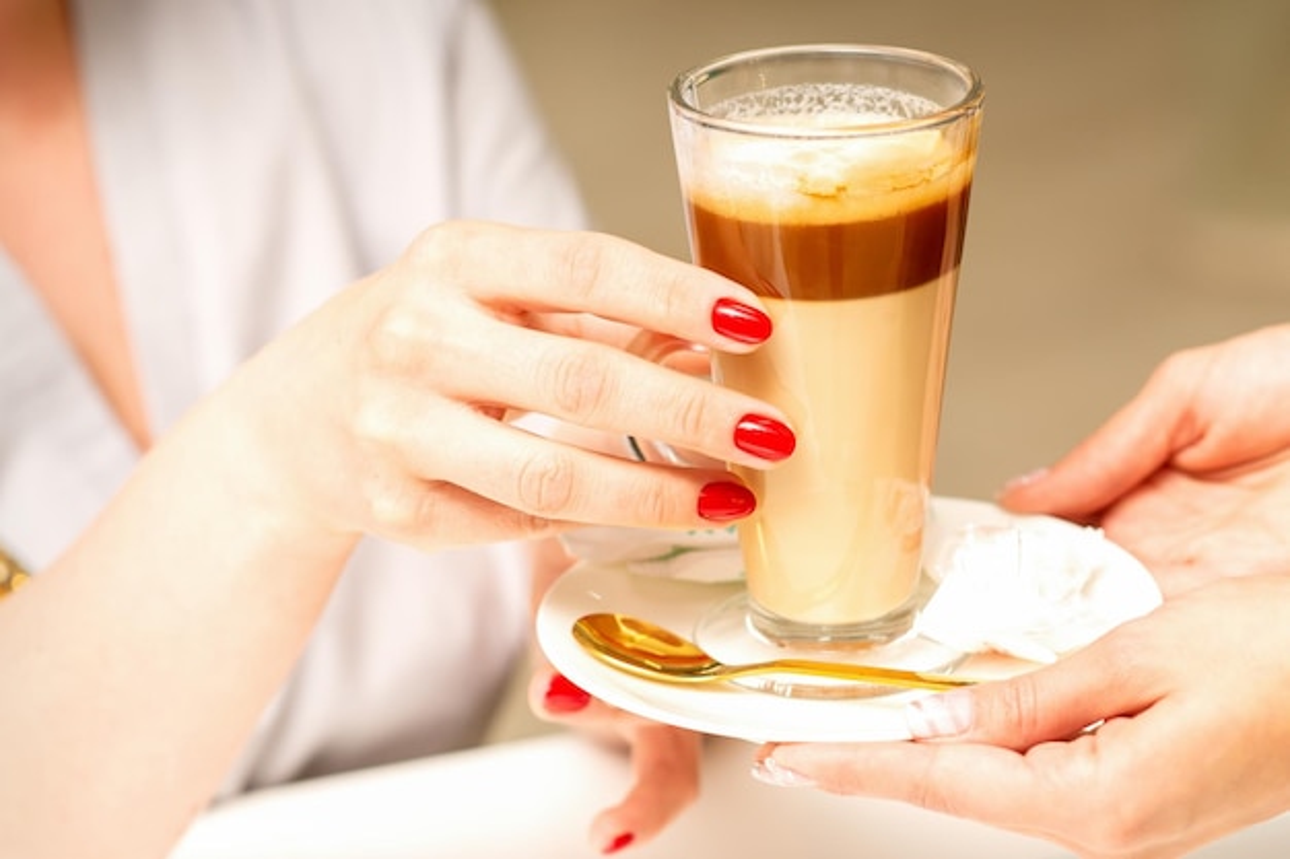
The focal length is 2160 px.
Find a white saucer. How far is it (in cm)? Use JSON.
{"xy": [728, 697], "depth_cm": 53.1}
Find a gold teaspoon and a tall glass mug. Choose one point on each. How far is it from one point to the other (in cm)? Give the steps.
Gold teaspoon: pixel (701, 668), depth ≈ 53.7 cm
Tall glass mug: pixel (839, 310), depth ≈ 51.9 cm
Offset in the image plane ≈ 9.4 cm
Depth offset = 53.7 - 51.9 = 1.8 cm
Total distance = √(offset in the image plane² + depth offset²) = √(9.4² + 1.8²) = 9.6 cm
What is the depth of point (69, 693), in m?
0.58
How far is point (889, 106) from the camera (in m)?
0.56
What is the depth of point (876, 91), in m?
0.57
